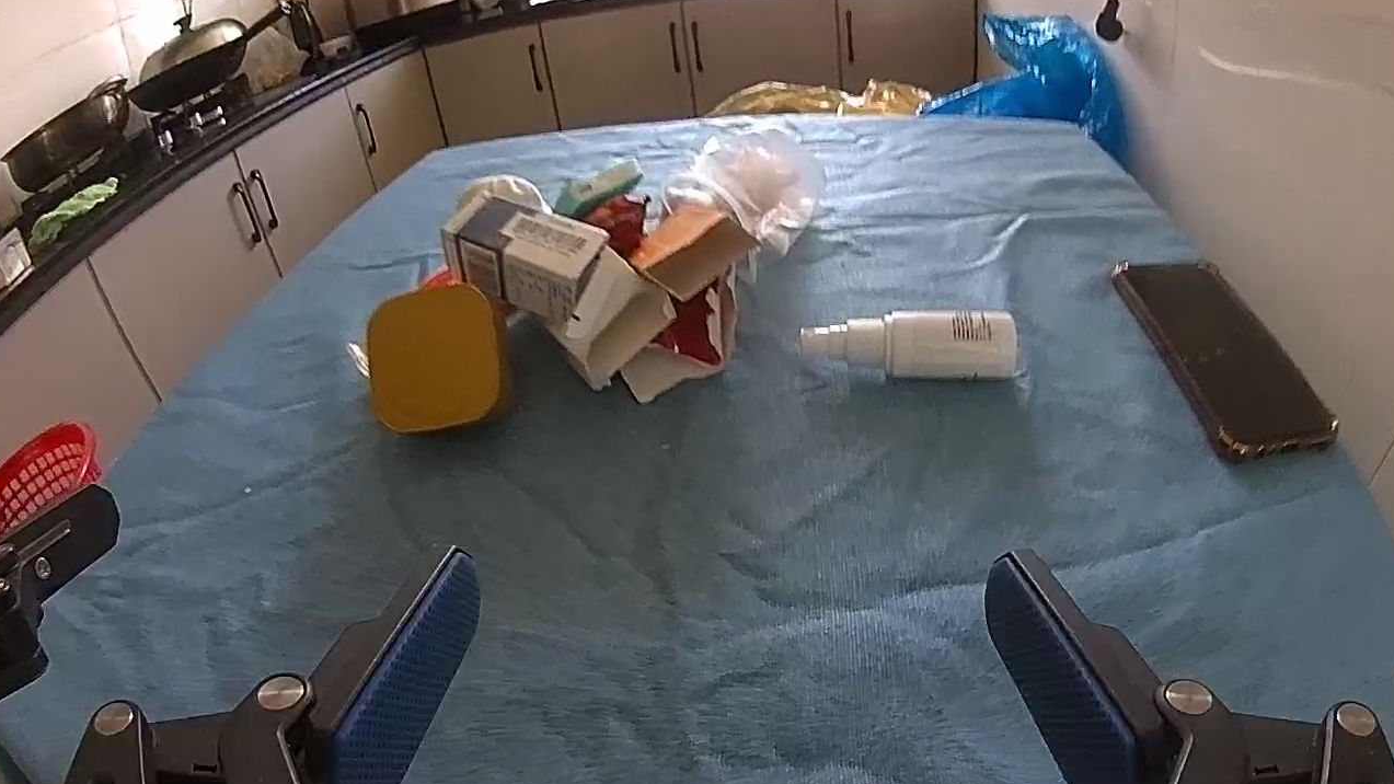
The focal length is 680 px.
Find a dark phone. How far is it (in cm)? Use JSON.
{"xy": [1225, 359], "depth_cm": 27.9}
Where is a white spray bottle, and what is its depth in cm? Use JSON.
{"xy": [919, 345], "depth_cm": 29.1}
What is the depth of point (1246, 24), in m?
0.40
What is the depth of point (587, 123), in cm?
165.0
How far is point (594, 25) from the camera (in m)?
1.50
